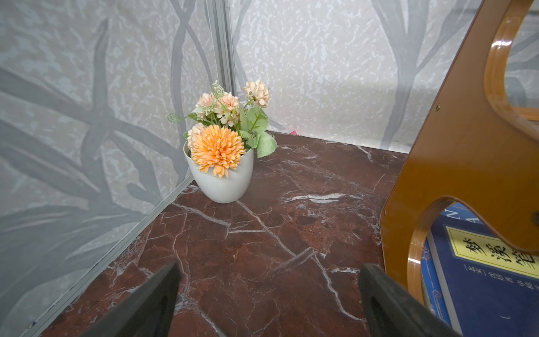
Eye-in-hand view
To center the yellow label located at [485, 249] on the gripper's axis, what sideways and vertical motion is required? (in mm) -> 204 millimeters to the right / 56 millimeters down
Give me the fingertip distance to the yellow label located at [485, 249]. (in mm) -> 220 millimeters
